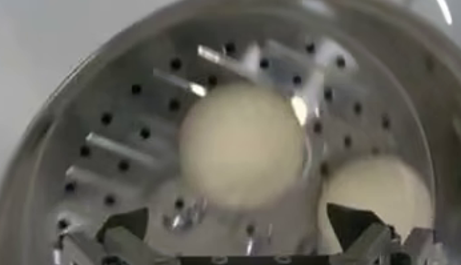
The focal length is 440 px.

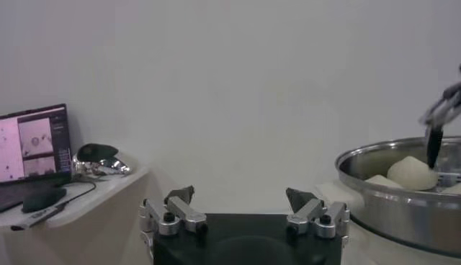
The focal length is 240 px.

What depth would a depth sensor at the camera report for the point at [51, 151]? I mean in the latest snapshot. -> Depth: 30.9 inches.
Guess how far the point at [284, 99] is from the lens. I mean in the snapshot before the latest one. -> Depth: 11.2 inches.
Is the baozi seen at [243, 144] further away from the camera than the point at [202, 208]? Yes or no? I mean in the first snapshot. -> No.
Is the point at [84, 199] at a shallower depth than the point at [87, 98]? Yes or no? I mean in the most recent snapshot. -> Yes.
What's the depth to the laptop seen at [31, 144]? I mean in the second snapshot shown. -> Somewhere near 31.4 inches.
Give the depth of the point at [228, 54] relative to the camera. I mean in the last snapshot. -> 28.0 inches or so.
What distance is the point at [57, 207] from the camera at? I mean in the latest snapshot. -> Maybe 19.6 inches.
